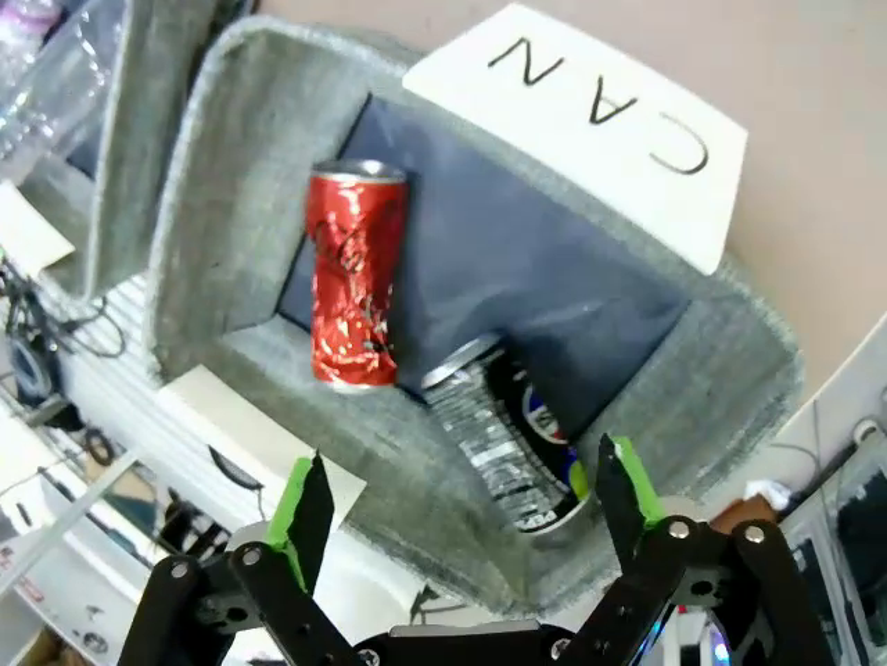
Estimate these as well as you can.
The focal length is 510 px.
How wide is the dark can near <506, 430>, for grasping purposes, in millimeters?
55 millimeters.
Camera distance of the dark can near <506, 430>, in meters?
0.279 meters.
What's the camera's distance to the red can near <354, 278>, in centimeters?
25.3 centimeters.
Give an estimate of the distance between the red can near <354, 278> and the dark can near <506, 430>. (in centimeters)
11.8 centimeters.
